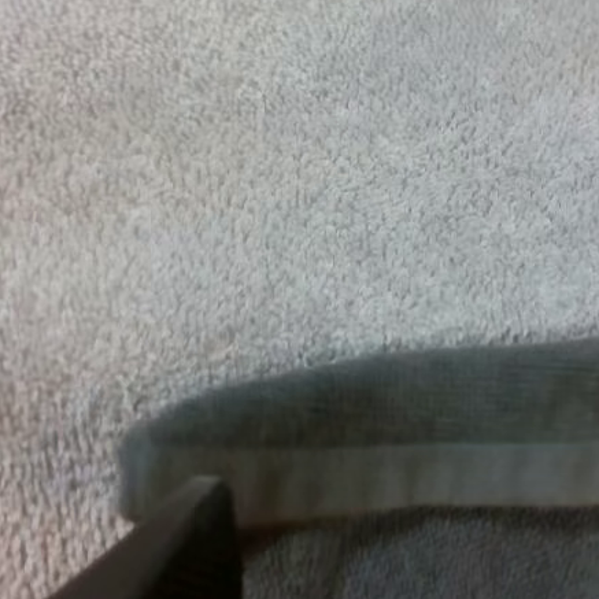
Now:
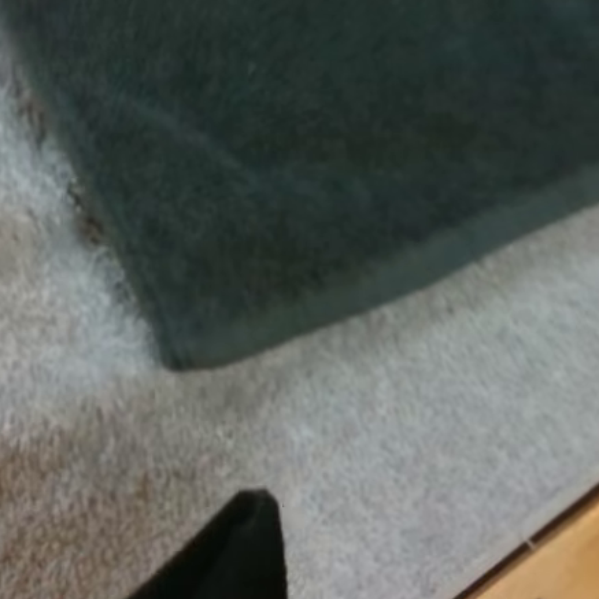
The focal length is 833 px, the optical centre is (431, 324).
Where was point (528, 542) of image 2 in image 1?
out of view
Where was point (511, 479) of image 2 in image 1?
out of view
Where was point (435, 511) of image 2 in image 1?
out of view
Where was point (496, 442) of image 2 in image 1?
out of view
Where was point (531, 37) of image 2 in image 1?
out of view
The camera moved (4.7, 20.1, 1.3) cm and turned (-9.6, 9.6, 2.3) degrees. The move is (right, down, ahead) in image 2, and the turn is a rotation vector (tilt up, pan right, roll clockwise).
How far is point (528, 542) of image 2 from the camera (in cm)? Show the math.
Same point in image 1: out of view, so can't triangulate
Depth by eye: about 28.0 cm
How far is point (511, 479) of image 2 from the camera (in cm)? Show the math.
Same point in image 1: out of view, so can't triangulate
Depth by eye: about 27.9 cm
